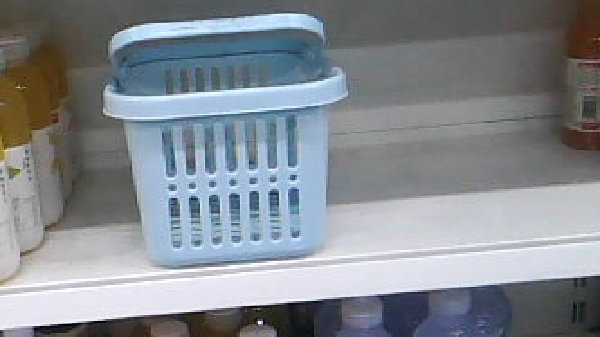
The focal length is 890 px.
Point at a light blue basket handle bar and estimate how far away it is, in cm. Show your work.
Location: (227, 101)
Endpoints: (103, 104), (345, 87)
Size in pixels = sqrt((345 - 103)^2 + (104 - 87)^2) = 243 px
Real size: about 19.1 cm
Depth = focal length * real size / size in pixels = 890 * 19.1 / 243 = 70.0 cm
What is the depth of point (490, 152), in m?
1.01
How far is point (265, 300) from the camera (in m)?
0.75
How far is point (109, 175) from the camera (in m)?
1.03
